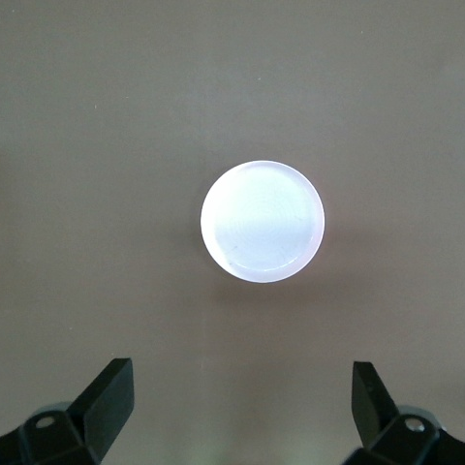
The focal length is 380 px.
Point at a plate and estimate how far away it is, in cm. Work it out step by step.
Position in the image: (263, 213)
Edges: (201, 221), (324, 221)
Size in the image = 324 - 201 = 123 px
Real size ≈ 18.5 cm
Depth = focal length · real size / size in the image = 380 · 18.5 / 123 = 57.2 cm
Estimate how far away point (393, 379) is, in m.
0.636
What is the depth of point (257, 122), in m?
0.549
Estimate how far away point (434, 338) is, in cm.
62.4
